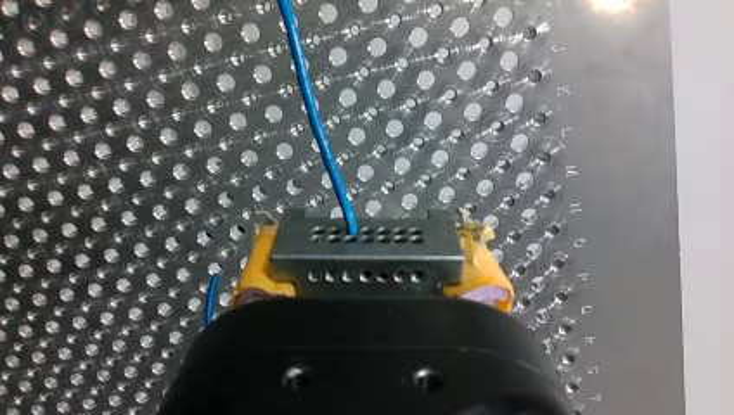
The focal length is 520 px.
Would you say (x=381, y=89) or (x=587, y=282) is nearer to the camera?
(x=381, y=89)

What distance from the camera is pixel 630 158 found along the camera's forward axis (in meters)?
0.26

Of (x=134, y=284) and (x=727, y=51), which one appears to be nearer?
(x=727, y=51)

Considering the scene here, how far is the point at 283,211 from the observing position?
289 mm

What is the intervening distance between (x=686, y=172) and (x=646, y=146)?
2.6 centimetres

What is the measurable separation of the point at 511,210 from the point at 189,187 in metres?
0.18

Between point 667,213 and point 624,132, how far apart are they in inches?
1.96

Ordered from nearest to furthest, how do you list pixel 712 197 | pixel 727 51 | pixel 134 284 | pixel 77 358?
1. pixel 727 51
2. pixel 712 197
3. pixel 134 284
4. pixel 77 358

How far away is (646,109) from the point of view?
9.88 inches

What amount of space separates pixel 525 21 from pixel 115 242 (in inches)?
10.09

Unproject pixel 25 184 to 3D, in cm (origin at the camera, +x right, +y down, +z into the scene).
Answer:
(-19.8, -1.7, 30.2)

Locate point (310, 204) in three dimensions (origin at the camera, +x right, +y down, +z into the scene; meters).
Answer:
(-0.030, -0.005, 0.287)

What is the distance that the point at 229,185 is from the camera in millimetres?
288

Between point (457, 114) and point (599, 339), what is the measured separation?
0.15 m

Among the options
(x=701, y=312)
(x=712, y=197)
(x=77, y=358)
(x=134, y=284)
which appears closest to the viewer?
(x=712, y=197)

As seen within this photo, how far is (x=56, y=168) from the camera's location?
29.6 centimetres

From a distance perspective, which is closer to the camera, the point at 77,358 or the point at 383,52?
the point at 383,52

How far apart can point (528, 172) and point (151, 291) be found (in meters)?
0.23

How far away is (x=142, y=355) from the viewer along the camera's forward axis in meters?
0.34

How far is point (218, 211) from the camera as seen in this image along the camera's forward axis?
29.4cm

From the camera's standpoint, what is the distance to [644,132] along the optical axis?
0.25 metres

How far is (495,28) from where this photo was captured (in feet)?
0.81

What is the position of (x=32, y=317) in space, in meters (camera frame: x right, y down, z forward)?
(-0.216, 0.067, 0.337)
